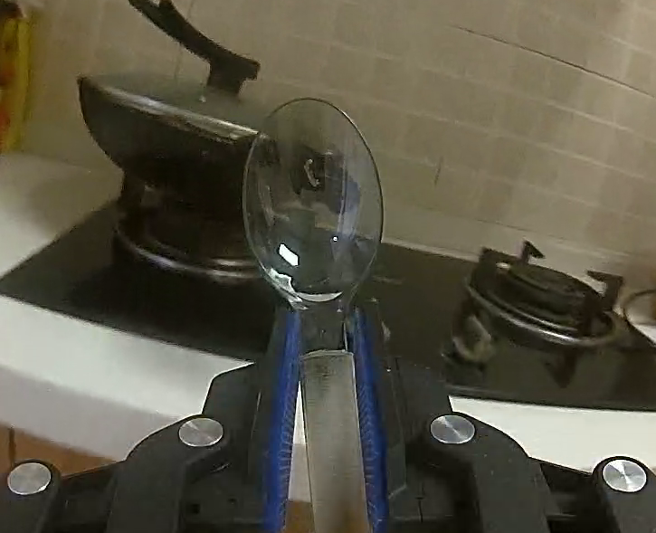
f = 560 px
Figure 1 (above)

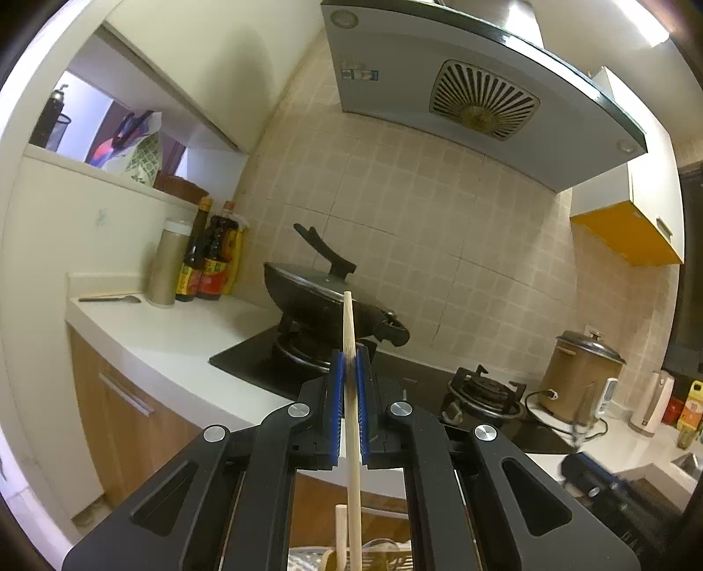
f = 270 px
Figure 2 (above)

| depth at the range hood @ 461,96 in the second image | 57.7 centimeters. |
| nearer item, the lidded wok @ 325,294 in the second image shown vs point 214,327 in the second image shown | The lidded wok @ 325,294 in the second image shown. |
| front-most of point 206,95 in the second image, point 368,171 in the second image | Point 206,95 in the second image. |
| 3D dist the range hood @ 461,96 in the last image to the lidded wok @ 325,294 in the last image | 67.6 centimeters. |
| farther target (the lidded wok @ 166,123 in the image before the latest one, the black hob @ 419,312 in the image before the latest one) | The black hob. |
